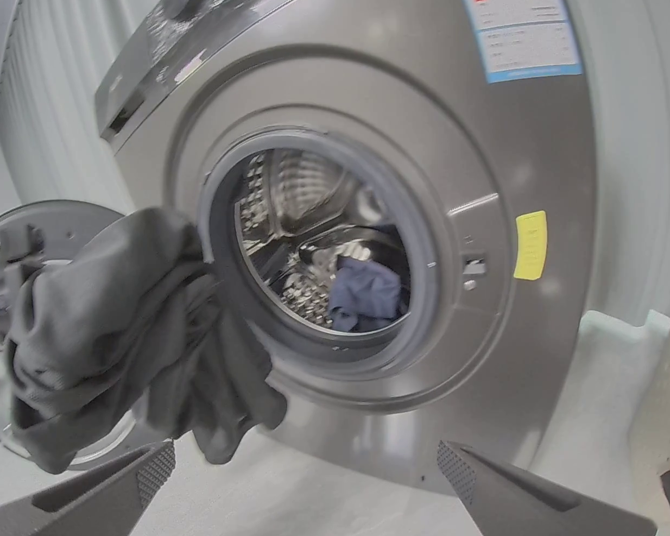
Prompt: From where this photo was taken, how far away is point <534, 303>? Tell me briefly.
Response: In camera coordinates, point <534, 303> has a depth of 21.8 cm.

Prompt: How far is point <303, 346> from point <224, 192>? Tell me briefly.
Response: Straight-line distance, point <303, 346> to point <224, 192>: 25.4 cm.

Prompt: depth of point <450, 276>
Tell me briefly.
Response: Along the camera's viewing axis, point <450, 276> is 25.0 cm out.

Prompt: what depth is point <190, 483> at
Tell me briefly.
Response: From the lens, point <190, 483> is about 52.0 cm away.

